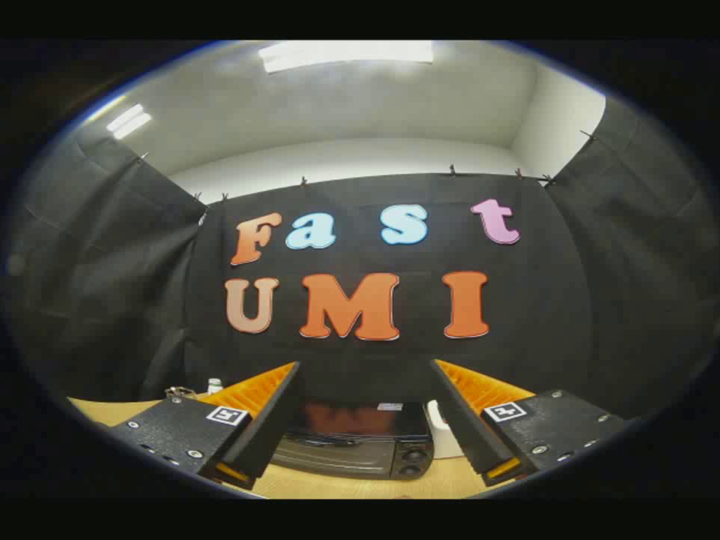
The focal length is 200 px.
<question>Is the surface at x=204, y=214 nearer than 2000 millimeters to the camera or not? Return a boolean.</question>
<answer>True</answer>
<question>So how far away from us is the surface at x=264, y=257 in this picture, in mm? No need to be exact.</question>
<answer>890</answer>
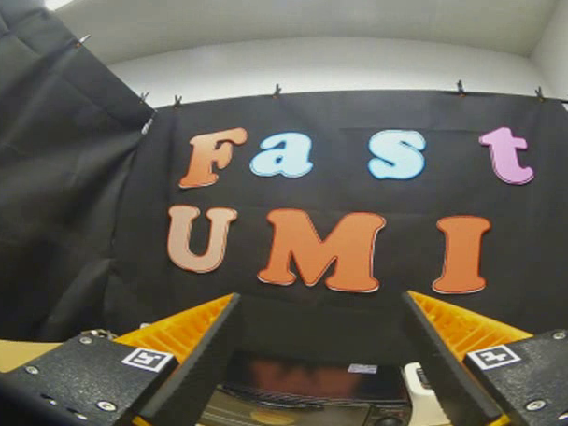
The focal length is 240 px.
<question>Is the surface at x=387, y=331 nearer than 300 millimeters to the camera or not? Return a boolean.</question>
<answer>False</answer>
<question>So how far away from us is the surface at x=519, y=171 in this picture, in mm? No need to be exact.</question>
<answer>633</answer>
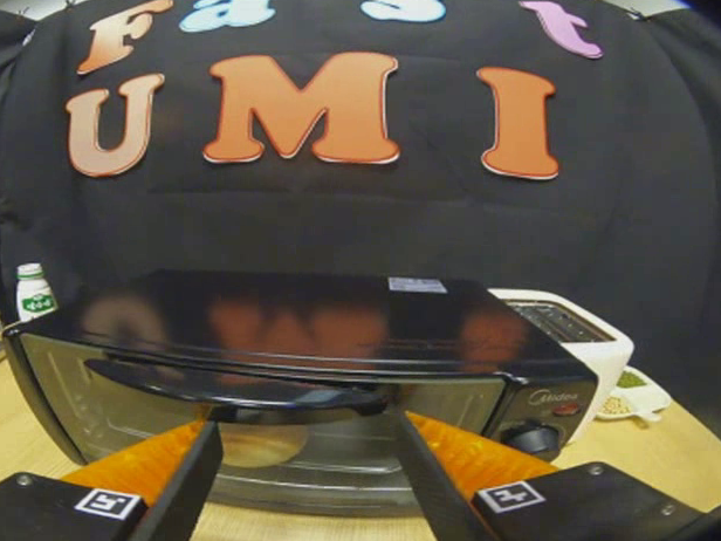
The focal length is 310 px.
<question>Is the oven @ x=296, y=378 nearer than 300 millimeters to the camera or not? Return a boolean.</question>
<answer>True</answer>
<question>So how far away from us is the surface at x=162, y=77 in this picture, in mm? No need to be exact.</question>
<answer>501</answer>
